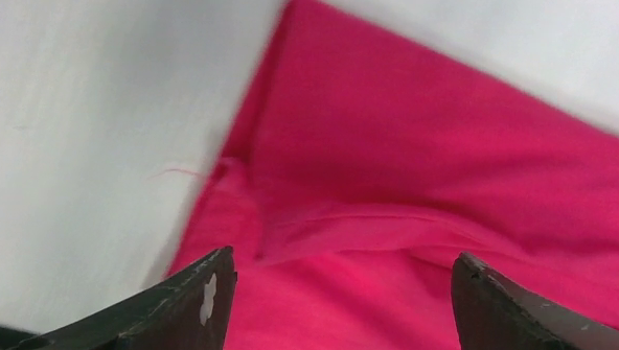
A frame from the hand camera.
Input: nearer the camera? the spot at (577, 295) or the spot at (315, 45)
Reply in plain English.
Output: Should be the spot at (315, 45).
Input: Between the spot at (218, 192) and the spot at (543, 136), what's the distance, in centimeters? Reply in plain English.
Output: 17.6 centimeters or so.
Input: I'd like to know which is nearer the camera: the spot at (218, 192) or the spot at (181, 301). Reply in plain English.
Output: The closer one is the spot at (181, 301).
